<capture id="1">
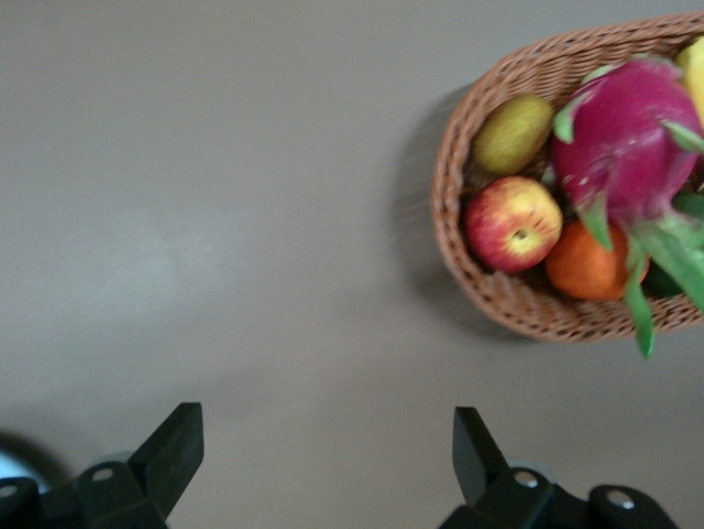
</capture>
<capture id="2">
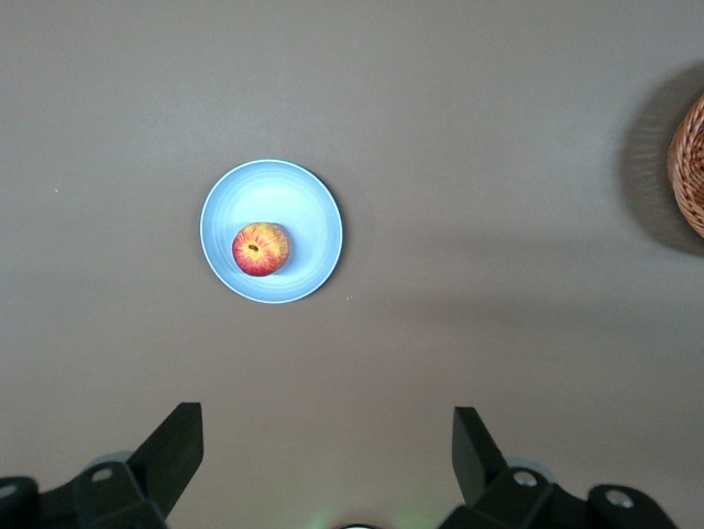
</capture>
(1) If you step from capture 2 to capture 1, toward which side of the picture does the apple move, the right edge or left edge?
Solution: Right edge.
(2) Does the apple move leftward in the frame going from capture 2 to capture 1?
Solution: No.
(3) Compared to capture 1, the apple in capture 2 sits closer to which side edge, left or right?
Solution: Left.
